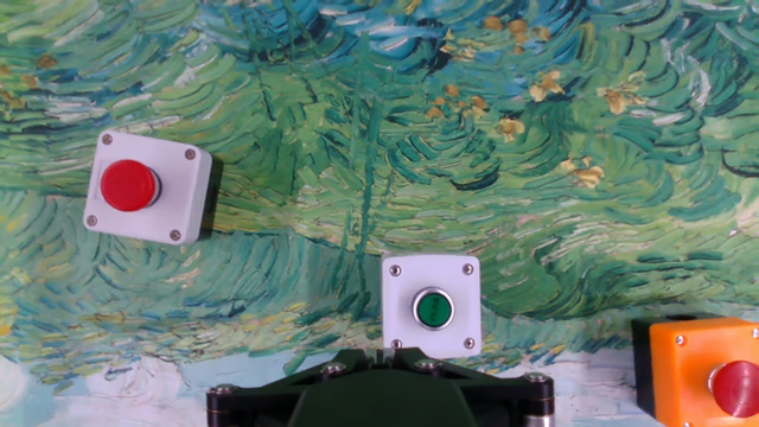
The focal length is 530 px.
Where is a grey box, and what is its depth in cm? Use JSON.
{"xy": [432, 305], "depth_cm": 37.1}
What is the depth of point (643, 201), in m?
0.464
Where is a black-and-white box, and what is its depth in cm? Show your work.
Position in the image: (147, 187)
Edges: (138, 239), (156, 141)
Apparent size = sqrt((156 - 138)^2 + (239 - 141)^2) = 100 px
Real size ≈ 7.0 cm
Distance from the camera = focal length * real size / apparent size = 530 * 7.0 / 100 = 37.1 cm
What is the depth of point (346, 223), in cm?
45.3
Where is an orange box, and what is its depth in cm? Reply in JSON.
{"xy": [705, 370], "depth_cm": 39.8}
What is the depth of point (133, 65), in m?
0.447
